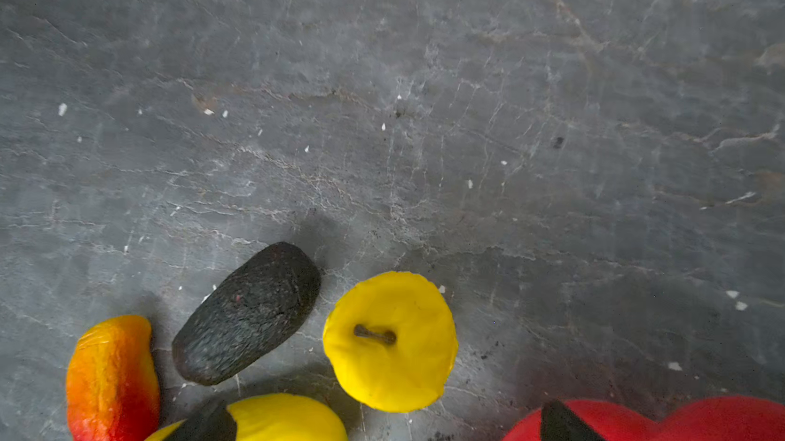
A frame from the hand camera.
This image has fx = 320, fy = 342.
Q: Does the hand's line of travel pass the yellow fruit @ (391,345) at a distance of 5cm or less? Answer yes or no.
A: Yes.
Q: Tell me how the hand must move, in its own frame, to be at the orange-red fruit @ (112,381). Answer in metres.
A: 0.162m left / 0.069m down / 0.067m forward.
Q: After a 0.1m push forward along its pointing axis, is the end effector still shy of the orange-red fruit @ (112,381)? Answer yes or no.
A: No.
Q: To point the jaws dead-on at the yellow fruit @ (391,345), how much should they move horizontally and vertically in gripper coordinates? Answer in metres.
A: 0.001m right / 0.024m down.
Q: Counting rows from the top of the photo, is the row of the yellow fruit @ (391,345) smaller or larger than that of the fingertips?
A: Smaller.
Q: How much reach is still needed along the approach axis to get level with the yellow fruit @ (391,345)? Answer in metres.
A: 0.047m.
